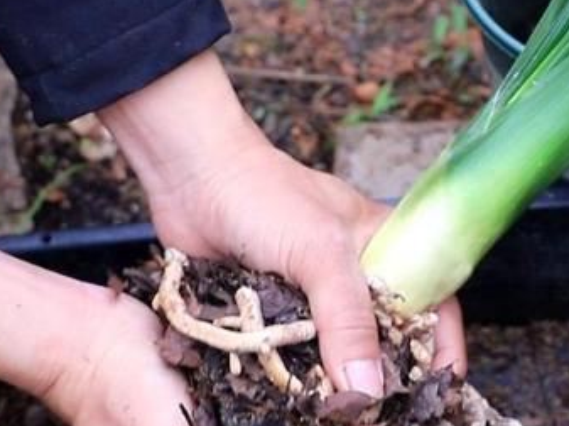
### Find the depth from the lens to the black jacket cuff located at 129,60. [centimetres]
100.5 cm.

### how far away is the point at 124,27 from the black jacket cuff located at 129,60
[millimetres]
That's roughly 15 mm.

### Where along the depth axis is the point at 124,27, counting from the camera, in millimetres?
Roughly 1001 mm from the viewpoint.

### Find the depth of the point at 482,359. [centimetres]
116.8 cm from the camera.

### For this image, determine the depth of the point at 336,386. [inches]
Approximately 37.3 in.

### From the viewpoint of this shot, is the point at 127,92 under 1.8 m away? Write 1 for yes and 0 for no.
1

